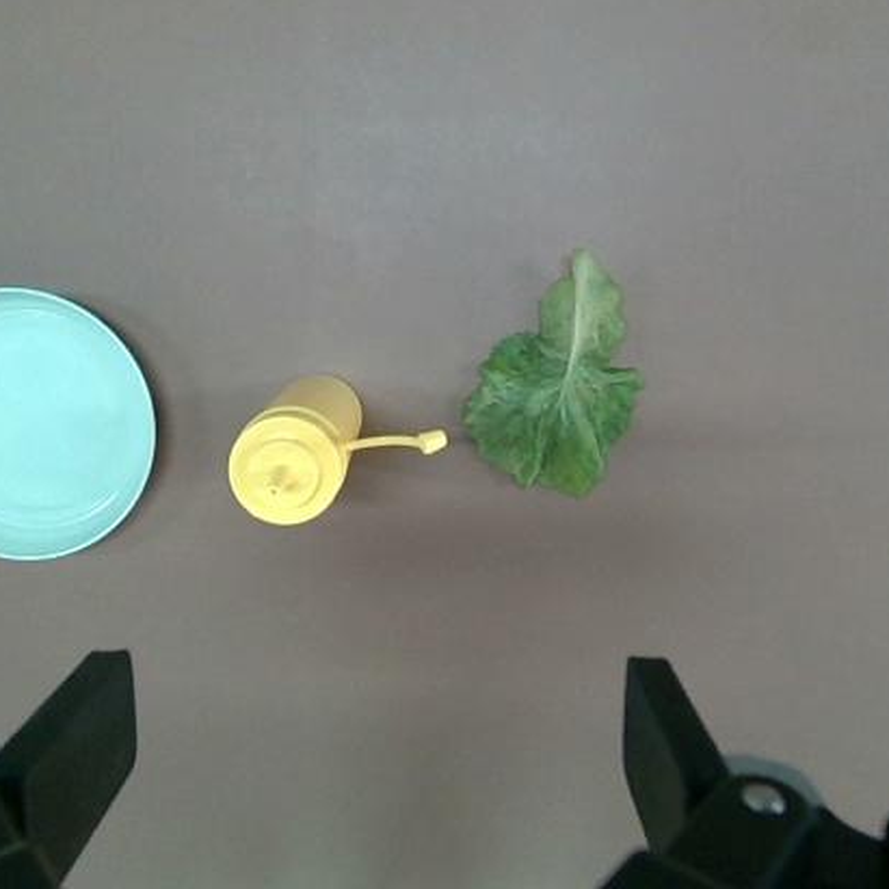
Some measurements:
In this image, how far are the gripper's fingertips from the leaf (inches)? Number only. It may not be in the frame, in which case answer absent.
17.4
